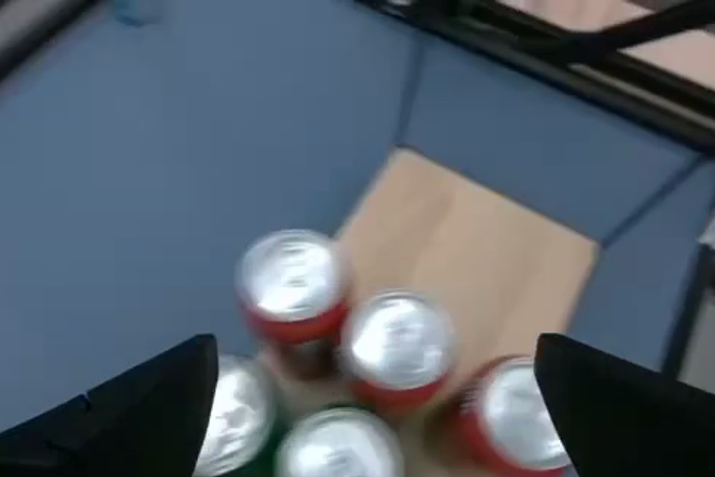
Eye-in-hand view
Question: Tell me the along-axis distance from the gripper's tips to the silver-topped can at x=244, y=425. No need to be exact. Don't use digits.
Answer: ninety-eight millimetres

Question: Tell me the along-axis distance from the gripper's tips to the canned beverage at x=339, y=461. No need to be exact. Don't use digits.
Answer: ninety millimetres

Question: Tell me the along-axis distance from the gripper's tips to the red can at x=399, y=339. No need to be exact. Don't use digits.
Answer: one hundred thirty-four millimetres

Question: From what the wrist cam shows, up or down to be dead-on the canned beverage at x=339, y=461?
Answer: down

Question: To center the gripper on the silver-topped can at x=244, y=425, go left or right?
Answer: left

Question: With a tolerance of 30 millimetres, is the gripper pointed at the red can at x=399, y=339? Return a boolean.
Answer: false

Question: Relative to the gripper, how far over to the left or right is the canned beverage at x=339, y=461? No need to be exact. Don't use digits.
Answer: seven millimetres to the left

